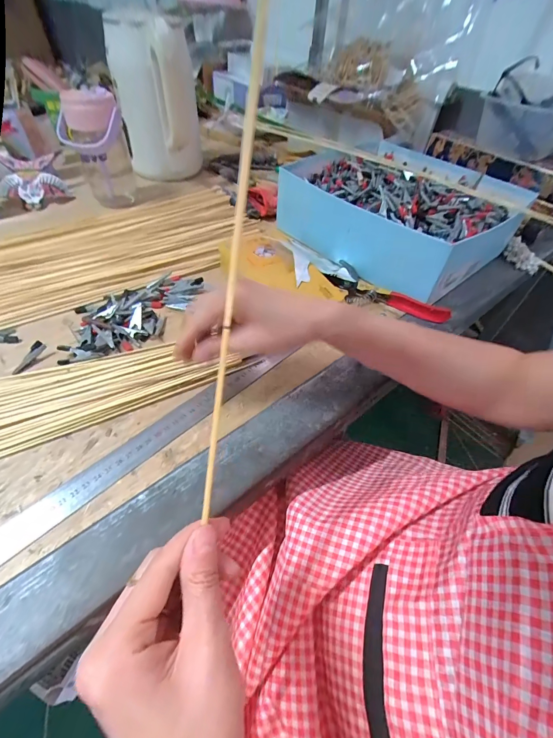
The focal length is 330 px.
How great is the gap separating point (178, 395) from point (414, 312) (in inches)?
13.04

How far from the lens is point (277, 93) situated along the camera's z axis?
90.4cm

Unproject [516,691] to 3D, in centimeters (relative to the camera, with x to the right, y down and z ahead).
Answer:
(11.6, 15.6, 15.8)

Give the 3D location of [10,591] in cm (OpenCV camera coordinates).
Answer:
(-18.8, 15.6, 23.0)

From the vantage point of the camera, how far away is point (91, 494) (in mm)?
276

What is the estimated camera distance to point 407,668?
9.00 inches

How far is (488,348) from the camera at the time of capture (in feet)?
1.069

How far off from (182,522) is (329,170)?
599mm

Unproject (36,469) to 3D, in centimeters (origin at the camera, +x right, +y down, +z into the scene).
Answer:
(-21.2, 8.9, 28.7)

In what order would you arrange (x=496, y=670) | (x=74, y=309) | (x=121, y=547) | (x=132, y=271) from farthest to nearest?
(x=132, y=271)
(x=74, y=309)
(x=121, y=547)
(x=496, y=670)

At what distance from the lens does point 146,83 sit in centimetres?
56.2

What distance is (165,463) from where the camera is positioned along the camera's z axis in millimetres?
298

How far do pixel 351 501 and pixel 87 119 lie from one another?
26.07 inches

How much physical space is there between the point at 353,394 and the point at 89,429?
27.0cm

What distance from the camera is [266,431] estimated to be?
1.053 ft

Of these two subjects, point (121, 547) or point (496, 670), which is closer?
point (496, 670)

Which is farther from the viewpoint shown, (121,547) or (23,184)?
(23,184)

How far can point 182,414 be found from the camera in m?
0.329

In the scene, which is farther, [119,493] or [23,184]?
[23,184]

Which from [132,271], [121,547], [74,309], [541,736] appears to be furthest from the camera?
[132,271]

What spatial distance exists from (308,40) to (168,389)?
116.6 cm

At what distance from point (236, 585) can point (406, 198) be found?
1.886 feet

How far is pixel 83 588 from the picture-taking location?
23.2 cm
